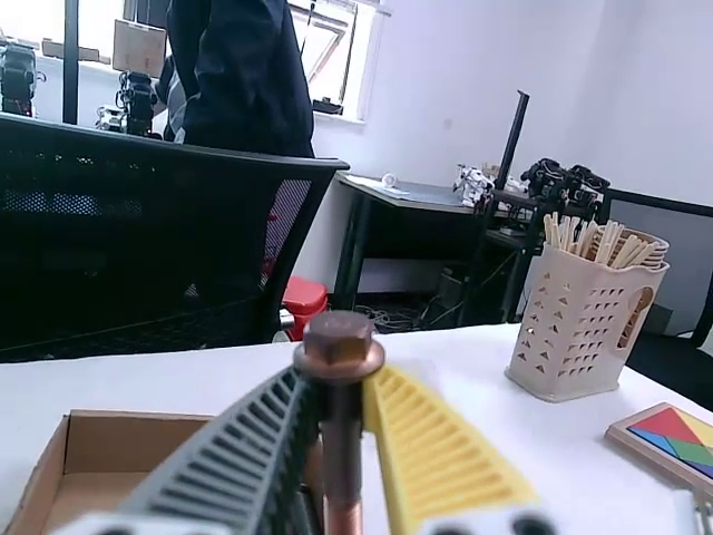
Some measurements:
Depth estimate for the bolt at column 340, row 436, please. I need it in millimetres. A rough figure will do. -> Maybe 119 mm.
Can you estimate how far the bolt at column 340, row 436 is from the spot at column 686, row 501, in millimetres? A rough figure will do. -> About 408 mm apart.
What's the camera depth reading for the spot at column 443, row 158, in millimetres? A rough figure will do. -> Estimated at 2410 mm.
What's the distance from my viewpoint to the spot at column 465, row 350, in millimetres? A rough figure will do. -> Roughly 598 mm.
